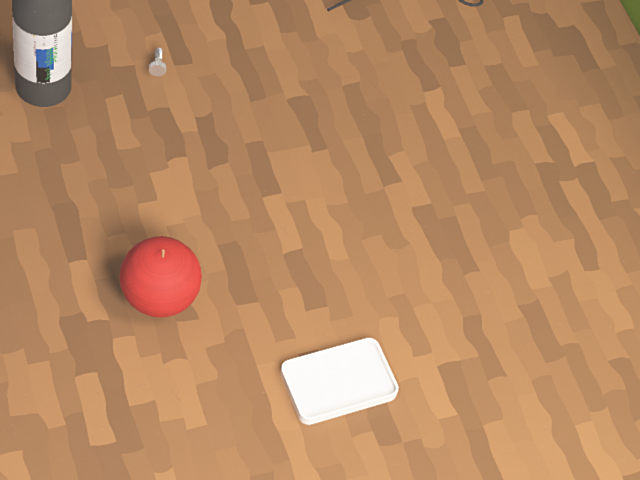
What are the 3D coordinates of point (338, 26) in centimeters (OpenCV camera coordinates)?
(2.1, -24.4, 182.0)

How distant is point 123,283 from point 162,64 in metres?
0.304

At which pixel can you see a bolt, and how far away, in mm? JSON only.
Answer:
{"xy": [157, 64], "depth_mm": 1729}

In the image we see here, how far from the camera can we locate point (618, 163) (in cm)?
176.1

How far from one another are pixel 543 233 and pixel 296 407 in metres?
0.351

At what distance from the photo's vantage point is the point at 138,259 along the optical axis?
60.12 inches

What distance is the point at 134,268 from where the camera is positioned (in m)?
1.525

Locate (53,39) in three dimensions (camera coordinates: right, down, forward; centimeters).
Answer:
(-27.1, -20.4, 161.4)

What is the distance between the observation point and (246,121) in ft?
5.660

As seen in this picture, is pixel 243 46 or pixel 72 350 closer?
pixel 72 350

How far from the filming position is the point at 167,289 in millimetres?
1520

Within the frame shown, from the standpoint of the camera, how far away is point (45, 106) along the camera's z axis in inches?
66.91

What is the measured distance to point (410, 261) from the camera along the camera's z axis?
1651 millimetres

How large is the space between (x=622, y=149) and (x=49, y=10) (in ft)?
2.129

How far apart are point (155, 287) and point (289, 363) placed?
0.153 metres

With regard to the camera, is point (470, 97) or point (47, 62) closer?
point (47, 62)

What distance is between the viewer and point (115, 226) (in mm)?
1627

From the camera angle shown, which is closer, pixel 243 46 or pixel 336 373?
pixel 336 373
